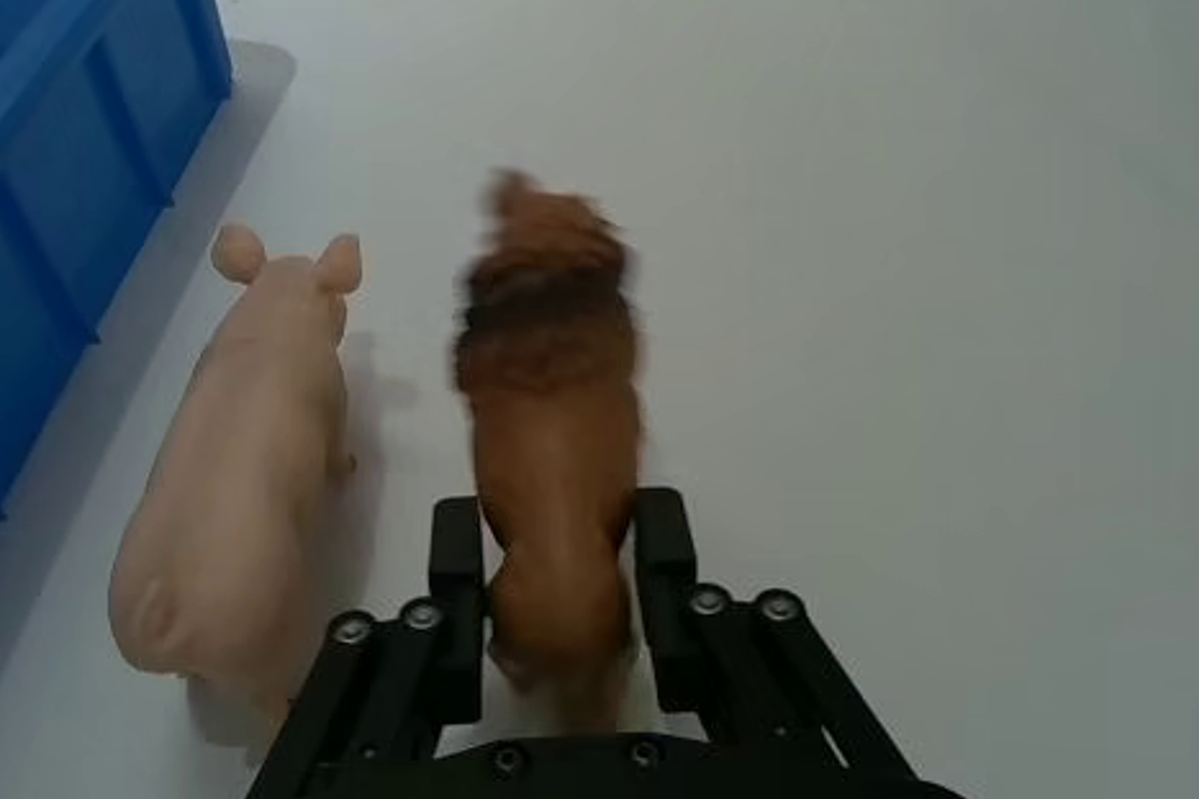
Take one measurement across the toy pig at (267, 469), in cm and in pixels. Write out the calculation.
Actual span ≈ 2.9 cm
Edges: (161, 444), (329, 484)
Span in pixels = sqrt((329 - 161)^2 + (484 - 444)^2) = 173 px
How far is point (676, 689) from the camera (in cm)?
14.6
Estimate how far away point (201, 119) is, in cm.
28.9
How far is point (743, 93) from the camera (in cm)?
30.4
